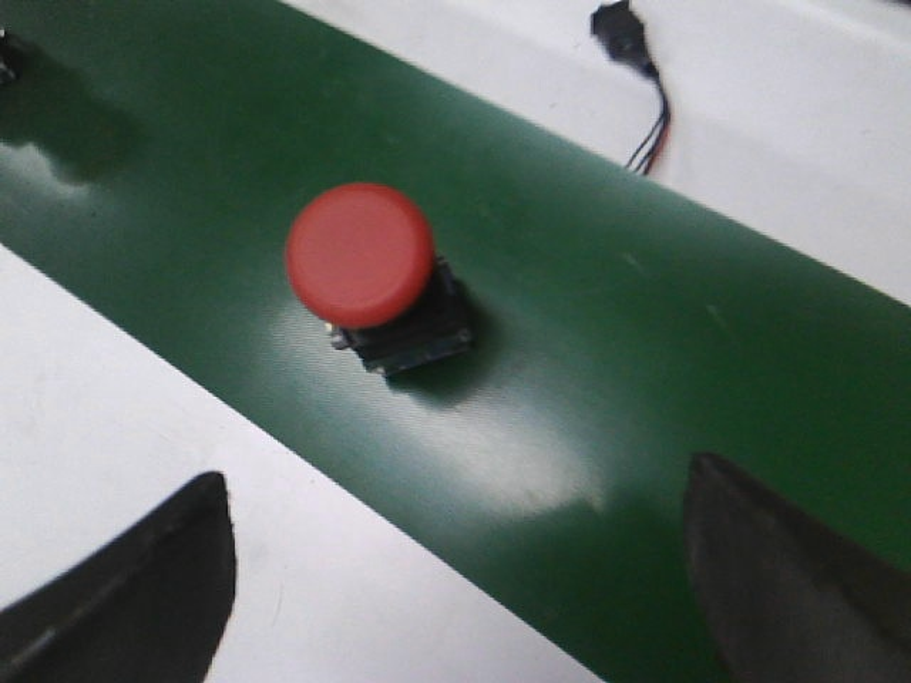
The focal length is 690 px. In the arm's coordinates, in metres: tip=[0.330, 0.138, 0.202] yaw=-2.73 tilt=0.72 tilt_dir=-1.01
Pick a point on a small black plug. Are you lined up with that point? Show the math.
Small black plug: at (618, 29)
Spot straight below the gripper: (508, 545)
Offset right in the picture ≈ 0.061 m
Offset up in the picture ≈ 0.230 m
Picture right, in the arm's axes = (cos(yaw), sin(yaw)) = (cos(-2.73), sin(-2.73)) = (-0.916, -0.400)
Picture up, in the arm's axes = (-sin(yaw), cos(yaw)) = (0.400, -0.916)
Move = offset right * picture right + offset up * picture up = 0.061 * (-0.916, -0.400) + 0.230 * (0.400, -0.916) = (0.036, -0.235) m
Goal = tip + move = (0.330, 0.138) + (0.036, -0.235) = (0.366, -0.097) m
Length of the move = sqrt(0.036^2 + (-0.235)^2) = 0.238 m
Lined up (within 0.02 m)? 0.238 >= 0.02, so no
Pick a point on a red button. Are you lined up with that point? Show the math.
Red button: at (359, 252)
Spot straight below the gripper: (508, 545)
Offset right in the picture ≈ -0.024 m
Offset up in the picture ≈ 0.060 m
Picture right, in the arm's axes = (cos(yaw), sin(yaw)) = (cos(-2.73), sin(-2.73)) = (-0.916, -0.400)
Picture up, in the arm's axes = (-sin(yaw), cos(yaw)) = (0.400, -0.916)
Move = offset right * picture right + offset up * picture up = -0.024 * (-0.916, -0.400) + 0.060 * (0.400, -0.916) = (0.046, -0.045) m
Goal = tip + move = (0.330, 0.138) + (0.046, -0.045) = (0.376, 0.093) m
Length of the move = sqrt(0.046^2 + (-0.045)^2) = 0.064 m
Lined up (within 0.02 m)? 0.064 >= 0.02, so no
